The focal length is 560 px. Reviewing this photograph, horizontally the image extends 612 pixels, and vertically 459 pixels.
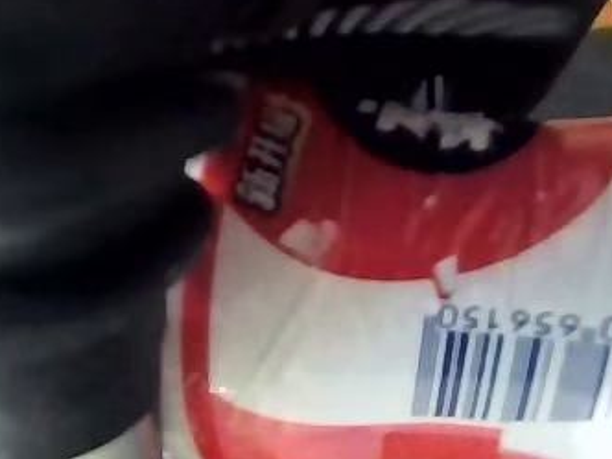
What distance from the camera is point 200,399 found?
77 millimetres

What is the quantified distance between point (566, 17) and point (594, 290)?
1.42 inches

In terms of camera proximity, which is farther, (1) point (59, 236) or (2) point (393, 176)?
(2) point (393, 176)

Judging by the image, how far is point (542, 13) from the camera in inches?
3.22

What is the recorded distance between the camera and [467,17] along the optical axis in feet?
0.266

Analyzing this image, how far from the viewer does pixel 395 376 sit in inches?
3.09

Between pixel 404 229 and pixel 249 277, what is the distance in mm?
23

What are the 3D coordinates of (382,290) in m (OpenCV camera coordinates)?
(0.011, 0.009, 0.080)

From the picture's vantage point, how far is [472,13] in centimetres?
8.0

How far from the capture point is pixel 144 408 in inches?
2.71

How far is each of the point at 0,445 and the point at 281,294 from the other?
41 millimetres

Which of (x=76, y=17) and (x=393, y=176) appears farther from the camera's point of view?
(x=393, y=176)

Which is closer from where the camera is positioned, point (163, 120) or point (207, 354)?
point (163, 120)

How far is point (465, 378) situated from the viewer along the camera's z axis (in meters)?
0.078

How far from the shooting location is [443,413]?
7.8 cm

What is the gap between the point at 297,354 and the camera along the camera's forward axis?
7.9 centimetres

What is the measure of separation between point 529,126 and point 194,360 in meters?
0.058

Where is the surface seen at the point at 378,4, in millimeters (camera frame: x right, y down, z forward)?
(9, -27, 77)

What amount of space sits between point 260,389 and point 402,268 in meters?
0.026

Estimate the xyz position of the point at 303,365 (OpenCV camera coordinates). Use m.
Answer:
(0.000, 0.019, 0.078)

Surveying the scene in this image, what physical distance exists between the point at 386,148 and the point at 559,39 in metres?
0.027
